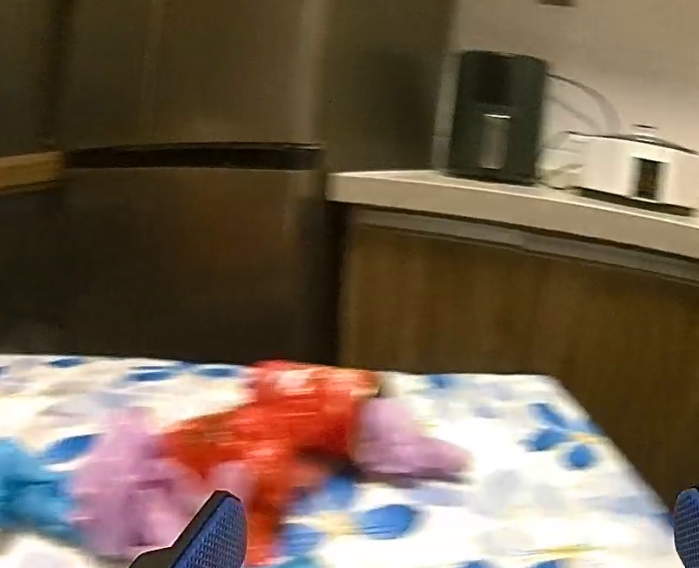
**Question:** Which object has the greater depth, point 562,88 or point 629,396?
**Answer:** point 562,88

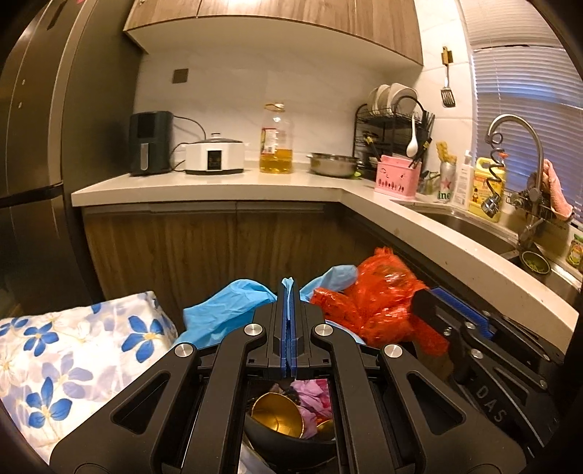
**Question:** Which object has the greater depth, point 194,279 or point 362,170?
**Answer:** point 362,170

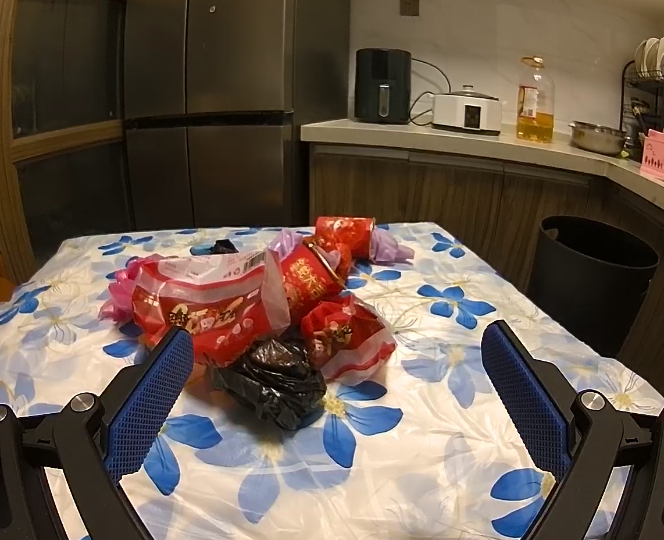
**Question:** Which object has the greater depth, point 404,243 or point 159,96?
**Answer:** point 159,96

